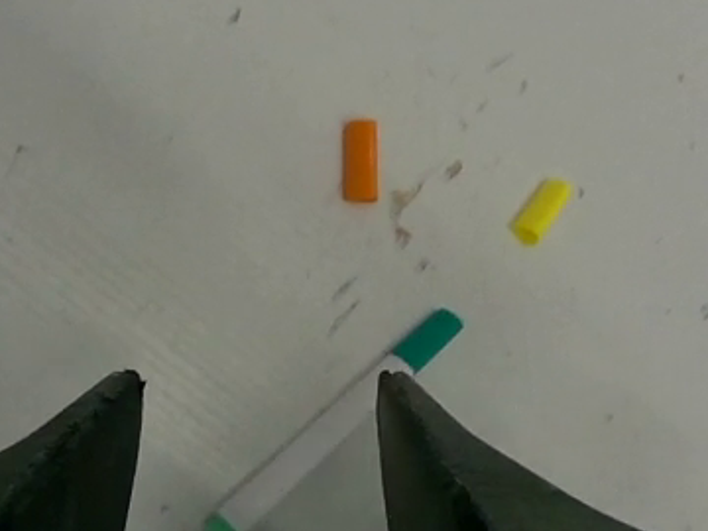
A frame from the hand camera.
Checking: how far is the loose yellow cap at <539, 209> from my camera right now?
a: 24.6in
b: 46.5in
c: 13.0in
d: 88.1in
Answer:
c: 13.0in
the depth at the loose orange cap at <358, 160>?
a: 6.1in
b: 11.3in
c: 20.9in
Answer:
b: 11.3in
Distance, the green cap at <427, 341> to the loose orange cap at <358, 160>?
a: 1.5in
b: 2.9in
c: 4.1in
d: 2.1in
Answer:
b: 2.9in
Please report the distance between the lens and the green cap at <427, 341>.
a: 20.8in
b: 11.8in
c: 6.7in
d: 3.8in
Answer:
b: 11.8in
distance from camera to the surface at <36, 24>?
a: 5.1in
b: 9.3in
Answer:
b: 9.3in
